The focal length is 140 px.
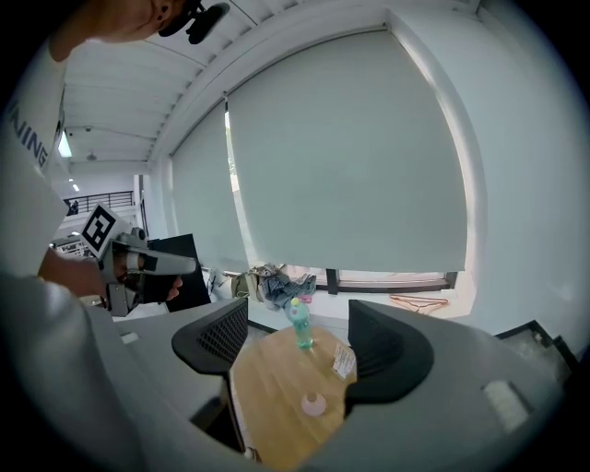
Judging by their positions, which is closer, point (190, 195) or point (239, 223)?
point (239, 223)

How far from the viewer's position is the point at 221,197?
1.371 m

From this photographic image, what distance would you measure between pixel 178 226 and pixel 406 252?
10.214 ft

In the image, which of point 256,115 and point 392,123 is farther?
point 256,115

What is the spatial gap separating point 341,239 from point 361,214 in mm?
208

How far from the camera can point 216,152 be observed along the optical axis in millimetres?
1299

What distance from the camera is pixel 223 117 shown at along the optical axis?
116.8cm

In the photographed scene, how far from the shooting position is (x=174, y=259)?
0.505 ft

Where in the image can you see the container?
[313,403]

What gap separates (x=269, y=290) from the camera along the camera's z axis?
2.962 ft

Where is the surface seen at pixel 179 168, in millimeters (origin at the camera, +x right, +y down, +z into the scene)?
(-1939, -1075, 1771)

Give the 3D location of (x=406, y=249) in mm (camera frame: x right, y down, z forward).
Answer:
(657, 97, 710)

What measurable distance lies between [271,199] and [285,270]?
2.031 ft

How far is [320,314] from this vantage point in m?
0.845

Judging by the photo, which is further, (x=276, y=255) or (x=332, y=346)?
(x=276, y=255)

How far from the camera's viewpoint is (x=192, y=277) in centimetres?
104.6

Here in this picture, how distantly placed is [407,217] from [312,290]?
2.838ft

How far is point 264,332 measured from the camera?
1.178 m
